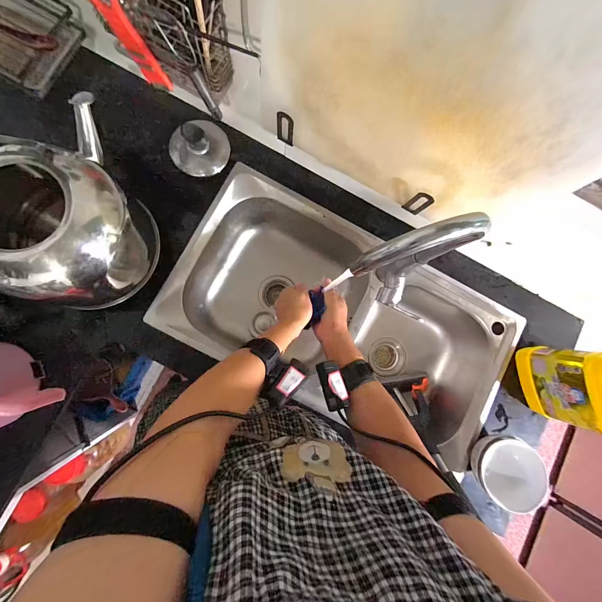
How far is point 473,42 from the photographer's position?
0.877ft

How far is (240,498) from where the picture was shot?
218 mm

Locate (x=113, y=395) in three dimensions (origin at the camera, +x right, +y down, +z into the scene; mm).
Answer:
(-629, 318, 944)

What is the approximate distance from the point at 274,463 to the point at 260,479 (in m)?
0.040

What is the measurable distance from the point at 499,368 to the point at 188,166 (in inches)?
32.40

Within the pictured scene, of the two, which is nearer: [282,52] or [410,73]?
[410,73]

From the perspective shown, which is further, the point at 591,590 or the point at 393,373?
the point at 591,590

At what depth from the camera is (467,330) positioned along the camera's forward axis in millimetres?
718

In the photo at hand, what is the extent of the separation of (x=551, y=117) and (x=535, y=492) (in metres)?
0.630

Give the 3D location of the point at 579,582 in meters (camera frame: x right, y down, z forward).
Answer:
(1.071, 1.082, 1.081)

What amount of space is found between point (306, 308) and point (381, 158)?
263mm

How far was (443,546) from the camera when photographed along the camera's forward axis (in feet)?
0.746

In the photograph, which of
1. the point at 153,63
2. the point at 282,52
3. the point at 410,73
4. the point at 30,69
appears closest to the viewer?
the point at 410,73

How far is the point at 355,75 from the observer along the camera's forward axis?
1.116ft

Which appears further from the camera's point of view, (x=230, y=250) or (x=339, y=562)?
(x=230, y=250)

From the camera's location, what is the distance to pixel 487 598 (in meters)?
0.198

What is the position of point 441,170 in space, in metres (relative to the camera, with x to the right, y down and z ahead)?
(0.205, -0.190, 0.409)

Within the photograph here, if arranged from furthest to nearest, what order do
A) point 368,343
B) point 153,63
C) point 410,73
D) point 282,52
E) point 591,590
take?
point 591,590 → point 368,343 → point 153,63 → point 282,52 → point 410,73

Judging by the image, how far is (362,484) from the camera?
0.282 meters

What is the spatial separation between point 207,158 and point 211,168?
0.080 feet

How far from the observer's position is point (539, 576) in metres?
1.195

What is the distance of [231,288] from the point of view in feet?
2.525

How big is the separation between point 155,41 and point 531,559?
2.110 meters
